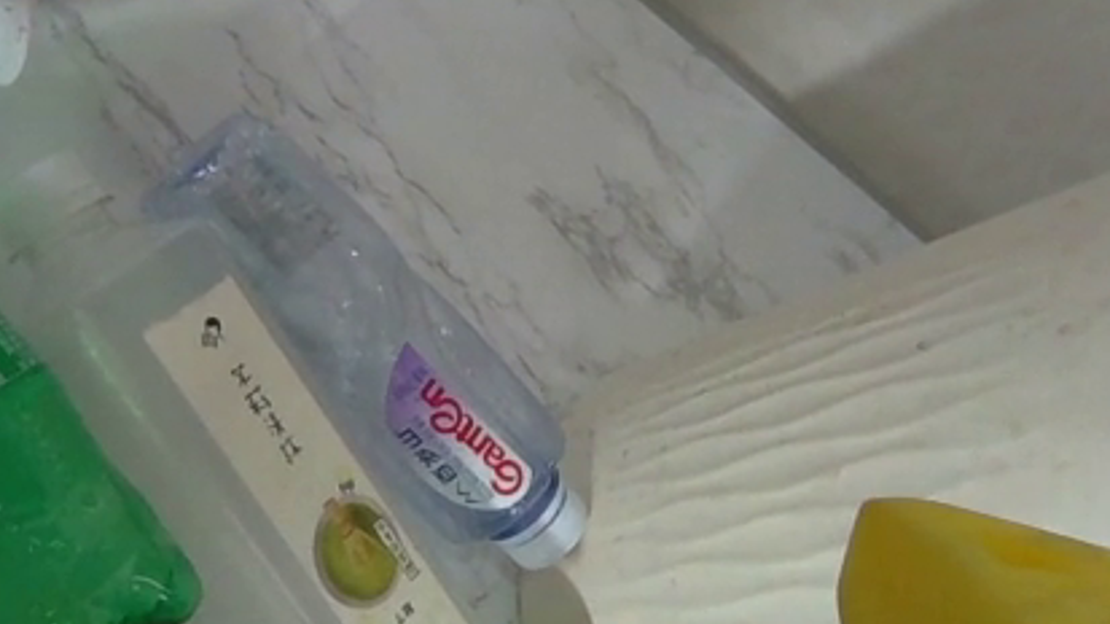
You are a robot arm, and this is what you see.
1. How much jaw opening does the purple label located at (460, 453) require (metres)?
0.026 m
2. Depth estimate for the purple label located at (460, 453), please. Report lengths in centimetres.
33.0 cm
